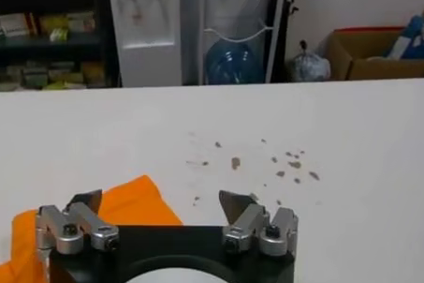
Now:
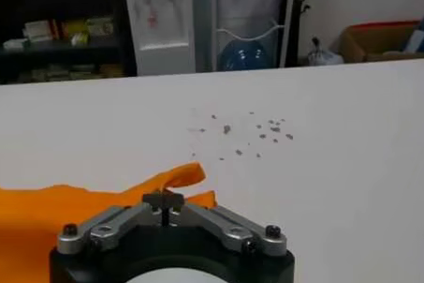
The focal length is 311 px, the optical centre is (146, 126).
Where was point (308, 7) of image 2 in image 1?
[296, 9]
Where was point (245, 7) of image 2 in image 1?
[233, 6]
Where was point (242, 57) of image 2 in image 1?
[229, 59]
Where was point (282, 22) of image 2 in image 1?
[270, 24]
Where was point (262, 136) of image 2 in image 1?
[280, 174]
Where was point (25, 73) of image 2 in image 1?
[0, 69]
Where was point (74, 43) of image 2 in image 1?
[53, 39]
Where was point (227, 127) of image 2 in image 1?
[236, 161]
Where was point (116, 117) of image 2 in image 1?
[98, 142]
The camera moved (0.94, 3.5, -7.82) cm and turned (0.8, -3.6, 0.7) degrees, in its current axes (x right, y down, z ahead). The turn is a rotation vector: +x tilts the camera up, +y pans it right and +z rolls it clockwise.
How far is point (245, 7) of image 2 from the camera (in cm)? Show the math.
Match in image 1: (233, 6)
Lens distortion: small
With the camera's turn undone = (233, 6) rotated by (-0.8, 3.6, -0.7) degrees = (252, 7)
Parallax in x = 252 − 245 = 7 px, too small to triangulate
Depth ≈ 167.7 cm
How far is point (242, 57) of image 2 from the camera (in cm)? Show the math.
Match in image 1: (229, 59)
Lens distortion: small
With the camera's turn undone = (229, 59) rotated by (-0.8, 3.6, -0.7) degrees = (249, 61)
Parallax in x = 249 − 242 = 7 px, too small to triangulate
Depth ≈ 155.4 cm
